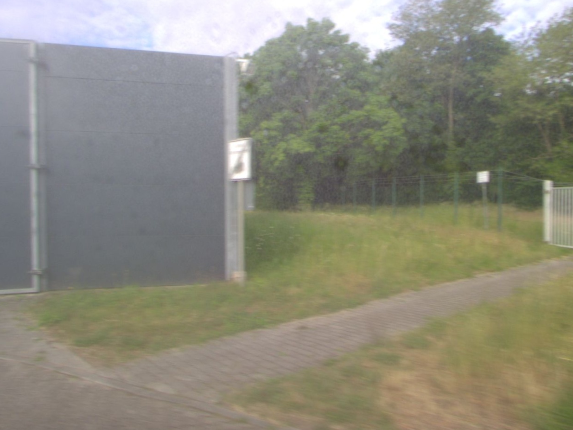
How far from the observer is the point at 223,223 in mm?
7776

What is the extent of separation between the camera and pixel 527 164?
30494mm

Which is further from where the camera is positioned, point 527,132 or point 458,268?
point 527,132

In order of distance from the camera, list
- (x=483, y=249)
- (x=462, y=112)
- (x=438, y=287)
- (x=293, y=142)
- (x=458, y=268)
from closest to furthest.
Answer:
(x=438, y=287), (x=458, y=268), (x=483, y=249), (x=293, y=142), (x=462, y=112)

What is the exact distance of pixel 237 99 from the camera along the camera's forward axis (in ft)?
25.5

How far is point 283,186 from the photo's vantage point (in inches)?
1730

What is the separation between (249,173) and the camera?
6731 millimetres

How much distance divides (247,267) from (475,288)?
4108 millimetres

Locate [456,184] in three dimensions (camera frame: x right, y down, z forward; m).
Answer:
(15.70, -2.70, 41.42)

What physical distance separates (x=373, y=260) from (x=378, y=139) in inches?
832

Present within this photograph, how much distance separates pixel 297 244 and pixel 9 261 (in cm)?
542

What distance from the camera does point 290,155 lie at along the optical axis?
30900 mm

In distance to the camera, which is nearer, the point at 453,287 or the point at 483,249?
the point at 453,287

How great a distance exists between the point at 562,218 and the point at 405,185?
4215cm

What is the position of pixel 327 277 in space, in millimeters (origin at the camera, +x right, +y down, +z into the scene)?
(711, 1036, 7864)

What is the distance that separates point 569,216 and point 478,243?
3.55m

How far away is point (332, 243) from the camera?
9313mm

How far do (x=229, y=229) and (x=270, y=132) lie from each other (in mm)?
21192

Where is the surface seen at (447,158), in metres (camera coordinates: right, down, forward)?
(14.94, -5.00, 41.59)

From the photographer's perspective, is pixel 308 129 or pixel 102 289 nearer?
pixel 102 289

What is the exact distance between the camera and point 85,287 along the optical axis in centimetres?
738

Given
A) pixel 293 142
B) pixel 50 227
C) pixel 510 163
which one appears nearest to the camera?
pixel 50 227

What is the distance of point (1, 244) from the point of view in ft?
23.0
